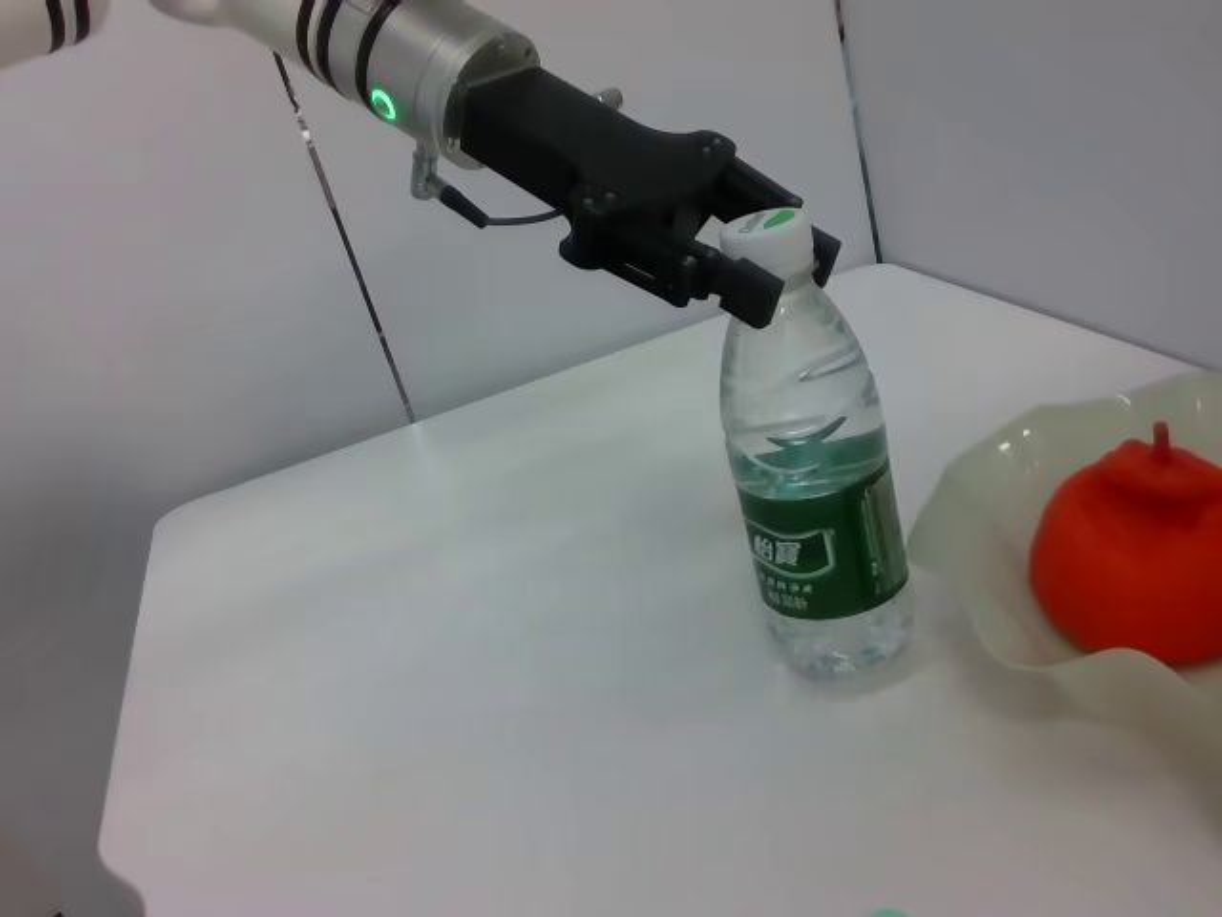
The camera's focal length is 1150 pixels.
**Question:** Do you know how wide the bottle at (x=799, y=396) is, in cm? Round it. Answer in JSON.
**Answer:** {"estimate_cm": 6}

